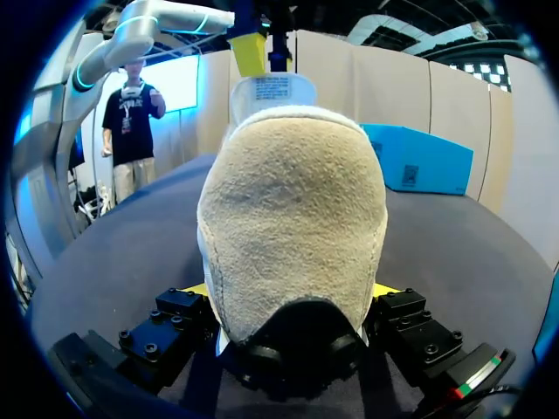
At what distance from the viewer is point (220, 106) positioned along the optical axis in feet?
5.255

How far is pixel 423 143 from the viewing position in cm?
30.0

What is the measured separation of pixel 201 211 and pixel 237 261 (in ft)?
0.082

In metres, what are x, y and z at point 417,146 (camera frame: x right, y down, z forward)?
(0.265, -0.145, 0.304)

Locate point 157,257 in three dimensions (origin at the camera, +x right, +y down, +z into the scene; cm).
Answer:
(-14.8, 4.7, 16.0)

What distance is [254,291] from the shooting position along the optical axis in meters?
0.060

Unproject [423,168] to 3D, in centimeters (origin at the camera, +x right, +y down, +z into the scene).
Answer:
(29.6, -10.3, 32.8)

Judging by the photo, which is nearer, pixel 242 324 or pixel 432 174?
pixel 242 324

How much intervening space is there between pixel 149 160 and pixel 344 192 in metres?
1.561

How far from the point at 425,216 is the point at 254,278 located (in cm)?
30.4

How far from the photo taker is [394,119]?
1.452 meters

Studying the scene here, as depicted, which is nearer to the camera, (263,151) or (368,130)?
(263,151)

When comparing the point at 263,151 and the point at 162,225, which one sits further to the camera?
the point at 162,225

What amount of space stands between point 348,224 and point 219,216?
0.046 metres

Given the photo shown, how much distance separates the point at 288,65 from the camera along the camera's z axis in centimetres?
17.3

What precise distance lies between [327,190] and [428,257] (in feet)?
0.601

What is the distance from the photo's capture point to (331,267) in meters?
0.061

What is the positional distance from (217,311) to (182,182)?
0.438 metres

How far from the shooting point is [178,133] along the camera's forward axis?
5.332 feet

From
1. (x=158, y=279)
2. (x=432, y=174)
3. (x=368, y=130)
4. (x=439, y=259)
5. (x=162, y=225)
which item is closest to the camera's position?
(x=158, y=279)

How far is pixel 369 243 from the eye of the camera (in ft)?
0.217

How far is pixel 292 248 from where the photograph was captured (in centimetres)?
6.0

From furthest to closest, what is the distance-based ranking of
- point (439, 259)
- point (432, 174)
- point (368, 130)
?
point (368, 130), point (432, 174), point (439, 259)
